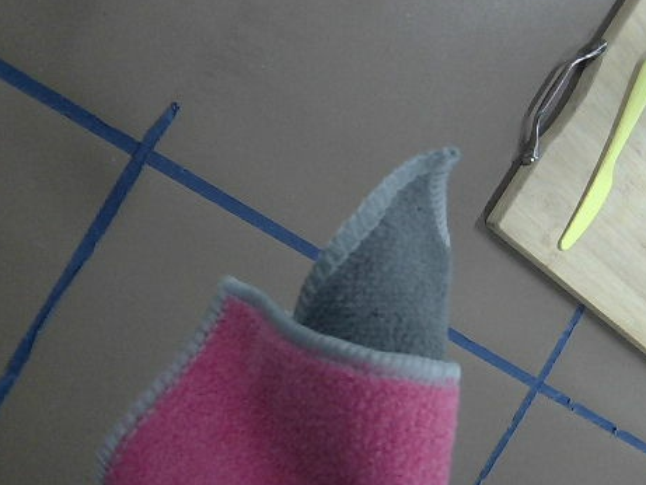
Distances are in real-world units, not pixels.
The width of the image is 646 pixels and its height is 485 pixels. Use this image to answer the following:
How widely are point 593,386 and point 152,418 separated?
0.54 m

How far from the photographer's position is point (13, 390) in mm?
418

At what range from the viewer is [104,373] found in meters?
0.44

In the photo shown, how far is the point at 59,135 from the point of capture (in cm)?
39.9

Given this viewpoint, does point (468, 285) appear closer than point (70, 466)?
No

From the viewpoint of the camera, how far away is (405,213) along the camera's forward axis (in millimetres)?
196

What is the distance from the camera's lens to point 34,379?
421mm

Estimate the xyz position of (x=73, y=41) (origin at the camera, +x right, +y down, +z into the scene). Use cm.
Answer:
(-14.5, -11.7, 39.2)

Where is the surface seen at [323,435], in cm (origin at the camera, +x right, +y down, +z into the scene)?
(0.0, 4.9, 16.2)

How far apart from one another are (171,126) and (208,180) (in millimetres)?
41

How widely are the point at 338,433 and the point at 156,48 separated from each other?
31.8cm

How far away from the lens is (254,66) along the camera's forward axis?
435mm

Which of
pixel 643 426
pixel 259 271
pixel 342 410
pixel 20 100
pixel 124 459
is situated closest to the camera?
pixel 342 410

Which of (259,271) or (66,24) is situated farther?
(259,271)

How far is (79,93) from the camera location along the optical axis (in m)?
0.40

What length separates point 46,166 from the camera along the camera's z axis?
1.312 ft

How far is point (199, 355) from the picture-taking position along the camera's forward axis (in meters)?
0.20

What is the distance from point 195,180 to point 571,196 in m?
0.31

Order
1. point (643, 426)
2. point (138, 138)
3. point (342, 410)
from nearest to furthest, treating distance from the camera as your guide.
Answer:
point (342, 410)
point (138, 138)
point (643, 426)

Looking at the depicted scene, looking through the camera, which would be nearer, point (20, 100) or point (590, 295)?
point (20, 100)

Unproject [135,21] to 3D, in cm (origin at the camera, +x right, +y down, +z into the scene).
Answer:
(-11.2, -13.2, 40.2)

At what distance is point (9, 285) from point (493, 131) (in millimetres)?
362

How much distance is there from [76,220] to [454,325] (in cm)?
30.3
